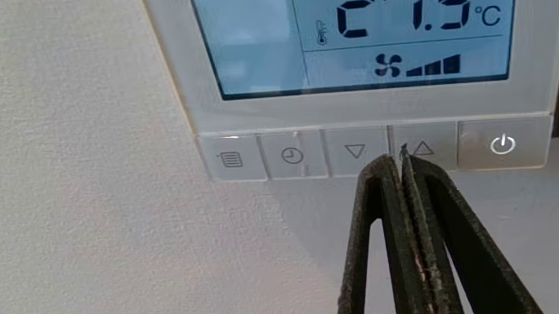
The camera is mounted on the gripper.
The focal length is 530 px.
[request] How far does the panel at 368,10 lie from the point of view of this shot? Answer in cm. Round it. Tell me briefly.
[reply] I'd say 10cm.
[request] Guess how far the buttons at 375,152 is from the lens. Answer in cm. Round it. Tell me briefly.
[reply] The buttons at 375,152 sits about 12cm away.
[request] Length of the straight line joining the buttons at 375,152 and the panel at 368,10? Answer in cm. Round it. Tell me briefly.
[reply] It's about 3cm.
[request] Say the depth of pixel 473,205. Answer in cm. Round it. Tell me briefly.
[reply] Around 15cm.
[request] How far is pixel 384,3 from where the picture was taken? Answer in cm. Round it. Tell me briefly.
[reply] Depth: 10cm.
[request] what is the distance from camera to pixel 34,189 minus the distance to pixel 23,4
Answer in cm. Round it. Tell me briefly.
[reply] Approximately 4cm.
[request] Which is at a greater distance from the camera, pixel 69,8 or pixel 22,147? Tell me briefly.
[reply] Pixel 22,147, it's more distant.
